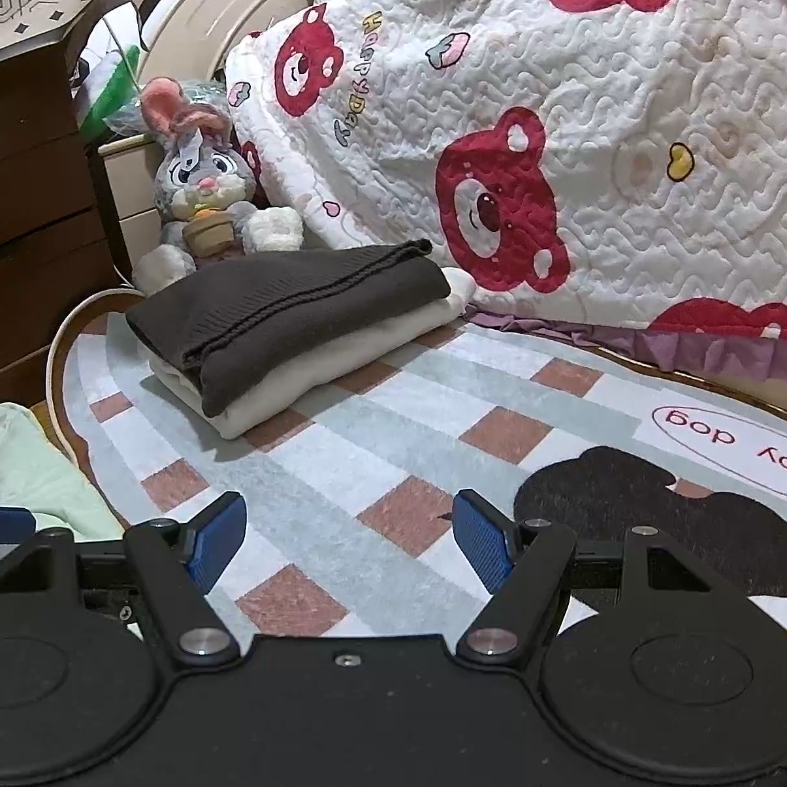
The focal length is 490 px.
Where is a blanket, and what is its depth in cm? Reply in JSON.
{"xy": [228, 322], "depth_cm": 49.0}
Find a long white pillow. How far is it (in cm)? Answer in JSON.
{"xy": [337, 358], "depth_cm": 54.9}
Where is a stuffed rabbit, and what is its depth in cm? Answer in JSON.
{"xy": [203, 181], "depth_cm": 81.5}
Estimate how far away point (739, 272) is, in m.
0.371
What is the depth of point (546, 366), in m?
0.542
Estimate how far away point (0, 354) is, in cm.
63.6
